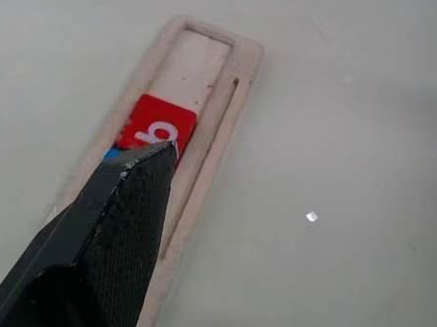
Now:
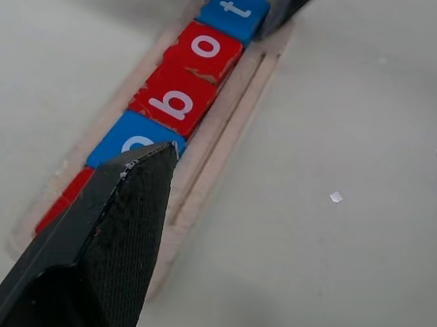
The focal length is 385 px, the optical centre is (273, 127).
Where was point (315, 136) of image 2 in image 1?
[289, 160]
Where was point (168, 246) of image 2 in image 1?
[159, 282]
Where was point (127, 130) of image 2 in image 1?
hidden
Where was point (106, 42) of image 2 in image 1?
[79, 81]
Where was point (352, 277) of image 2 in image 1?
[333, 292]
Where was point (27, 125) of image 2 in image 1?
[8, 174]
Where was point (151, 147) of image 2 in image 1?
on the gripper
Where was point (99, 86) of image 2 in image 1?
[77, 128]
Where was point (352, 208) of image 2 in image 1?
[328, 226]
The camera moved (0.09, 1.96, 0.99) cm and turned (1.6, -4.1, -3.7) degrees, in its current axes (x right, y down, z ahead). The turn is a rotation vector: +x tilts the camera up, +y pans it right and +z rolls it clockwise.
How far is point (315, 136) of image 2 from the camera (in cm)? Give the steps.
Match in image 1: (289, 160)
Lens distortion: small
Without the rotation = (289, 160) rotated by (-1.6, 4.1, 3.7) degrees = (314, 173)
Shift in y = 173 - 136 = 37 px
Pixels from centre = 173 - 127 = 46 px
Depth = (focal length · move down - pixels from centre · move ahead) / shift = (385 · 1.96 - 46 · 0.99) / 37 = (754.6 - 45.54) / 37 = 709.06 / 37 = 19.2 cm
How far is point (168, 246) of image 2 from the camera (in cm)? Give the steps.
Match in image 1: (159, 282)
Lens distortion: small
Without the rotation = (159, 282) rotated by (-1.6, 4.1, 3.7) degrees = (177, 285)
Shift in y = 285 - 246 = 39 px
Pixels from centre = 285 - 127 = 158 px
Depth = (focal length · move down - pixels from centre · move ahead) / shift = (385 · 1.96 - 158 · 0.99) / 39 = (754.6 - 156.42) / 39 = 598.18 / 39 = 15.3 cm
